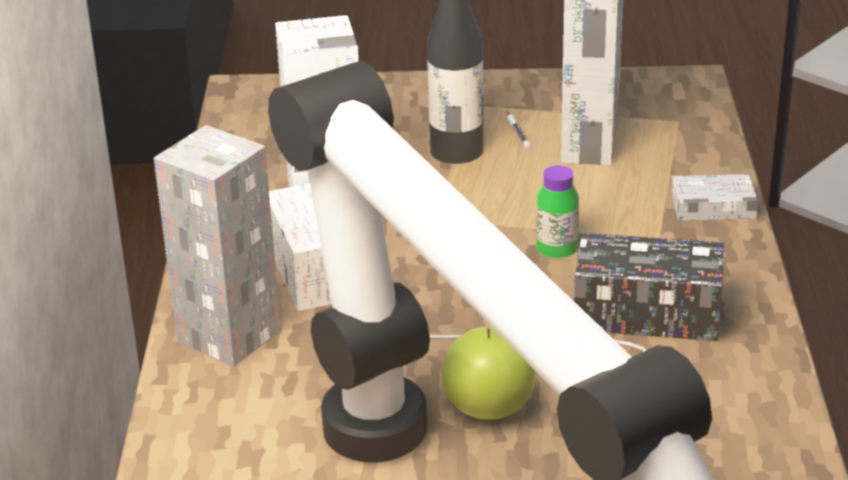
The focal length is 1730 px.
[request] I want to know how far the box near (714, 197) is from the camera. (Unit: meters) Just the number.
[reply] 1.78
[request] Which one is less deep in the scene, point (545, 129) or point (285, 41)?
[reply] point (285, 41)
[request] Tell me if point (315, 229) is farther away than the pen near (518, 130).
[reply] No
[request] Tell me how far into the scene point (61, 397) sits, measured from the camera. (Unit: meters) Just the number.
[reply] 1.88
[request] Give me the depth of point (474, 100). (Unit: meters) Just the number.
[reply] 1.86
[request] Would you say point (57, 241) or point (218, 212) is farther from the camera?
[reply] point (57, 241)
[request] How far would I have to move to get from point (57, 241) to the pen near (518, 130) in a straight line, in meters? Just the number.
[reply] 0.52
